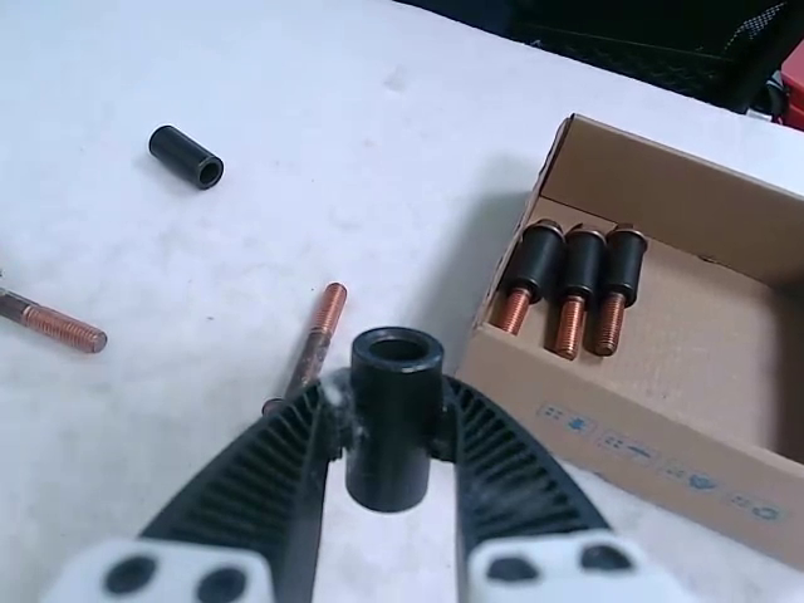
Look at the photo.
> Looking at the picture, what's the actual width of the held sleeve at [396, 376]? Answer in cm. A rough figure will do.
about 2 centimeters
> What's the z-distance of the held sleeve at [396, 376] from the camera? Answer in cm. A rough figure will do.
about 12 centimeters
